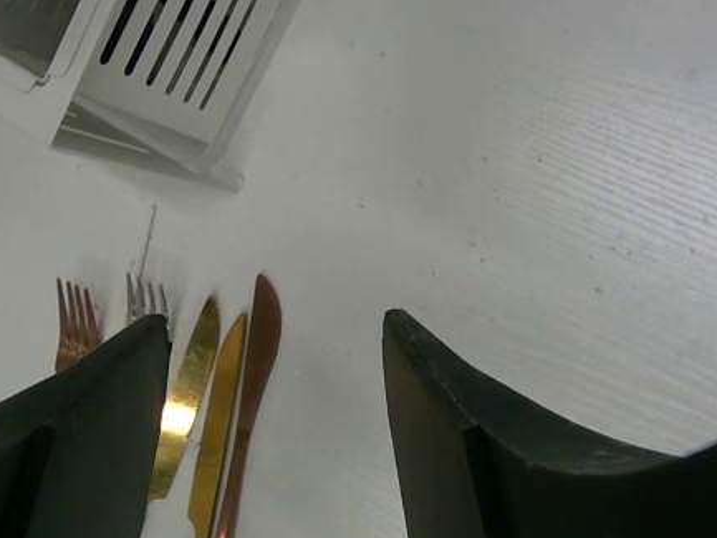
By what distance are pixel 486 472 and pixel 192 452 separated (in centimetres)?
27.3

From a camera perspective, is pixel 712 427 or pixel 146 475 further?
pixel 712 427

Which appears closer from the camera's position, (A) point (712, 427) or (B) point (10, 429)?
(B) point (10, 429)

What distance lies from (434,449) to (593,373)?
0.630ft

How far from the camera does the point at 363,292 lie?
0.954 ft

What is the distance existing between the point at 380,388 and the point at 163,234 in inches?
5.09

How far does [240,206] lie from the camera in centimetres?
30.6

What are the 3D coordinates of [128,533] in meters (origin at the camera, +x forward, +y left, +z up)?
(0.110, 0.039, -0.045)

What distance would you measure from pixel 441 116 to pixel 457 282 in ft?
0.23

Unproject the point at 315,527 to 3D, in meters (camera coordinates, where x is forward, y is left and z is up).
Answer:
(0.299, 0.020, -0.117)

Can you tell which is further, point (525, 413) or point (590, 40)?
point (590, 40)

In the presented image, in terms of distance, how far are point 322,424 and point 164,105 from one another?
155 mm

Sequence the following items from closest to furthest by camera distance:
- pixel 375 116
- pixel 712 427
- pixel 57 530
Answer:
pixel 57 530
pixel 712 427
pixel 375 116

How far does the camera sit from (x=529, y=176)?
271mm

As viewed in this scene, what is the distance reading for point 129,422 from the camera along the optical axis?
0.363ft

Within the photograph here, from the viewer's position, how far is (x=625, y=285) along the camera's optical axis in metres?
0.26

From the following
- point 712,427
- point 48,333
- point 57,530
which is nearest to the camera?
point 57,530

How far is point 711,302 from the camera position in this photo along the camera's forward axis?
255 millimetres

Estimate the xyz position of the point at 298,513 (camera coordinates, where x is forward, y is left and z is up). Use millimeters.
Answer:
(302, 28, -112)

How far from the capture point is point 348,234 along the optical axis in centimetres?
29.2

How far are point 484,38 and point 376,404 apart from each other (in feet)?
0.53

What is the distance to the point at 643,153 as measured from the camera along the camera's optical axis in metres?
0.26

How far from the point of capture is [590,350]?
0.875ft
